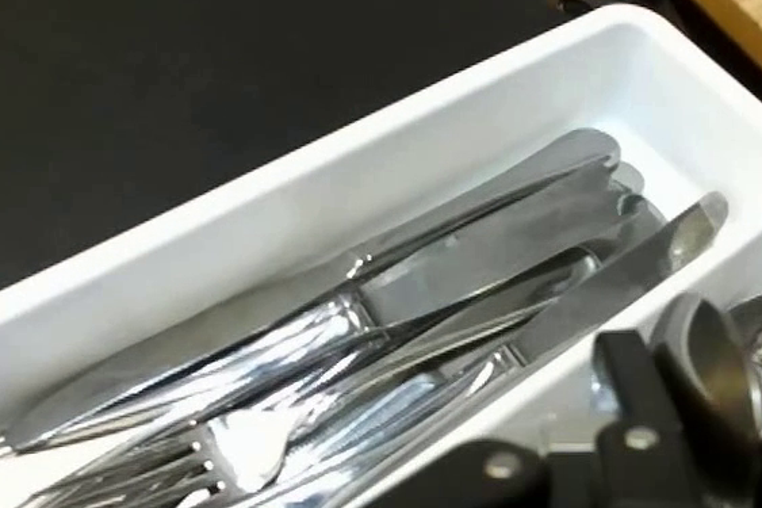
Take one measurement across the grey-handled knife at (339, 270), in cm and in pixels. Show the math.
True span ≈ 22.1 cm
Edges: (7, 444), (604, 133)
Span in pixels = sqrt((604 - 7)^2 + (444 - 133)^2) = 673 px
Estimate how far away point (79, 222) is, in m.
0.314
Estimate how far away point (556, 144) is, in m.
0.359
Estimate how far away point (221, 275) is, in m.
0.283
